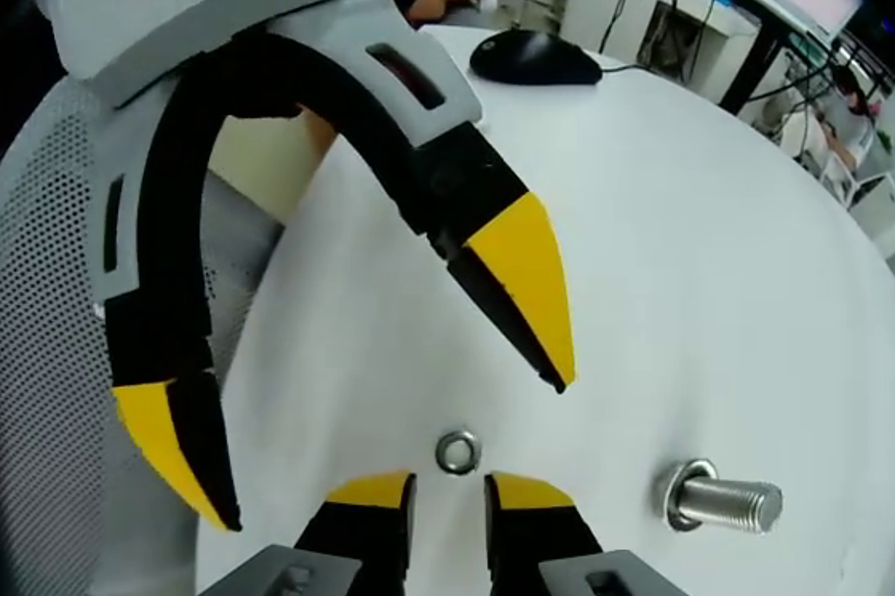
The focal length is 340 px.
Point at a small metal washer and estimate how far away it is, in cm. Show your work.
Location: (457, 438)
Edges: (435, 452), (480, 452)
Size in the image = 480 - 435 = 45 px
Physical size: about 1.9 cm
Distance = focal length * physical size / size in the image = 340 * 1.9 / 45 = 14.4 cm
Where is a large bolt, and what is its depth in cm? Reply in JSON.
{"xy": [699, 499], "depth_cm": 9.4}
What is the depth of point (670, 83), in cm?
21.9
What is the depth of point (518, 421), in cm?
13.9
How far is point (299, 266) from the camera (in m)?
0.165
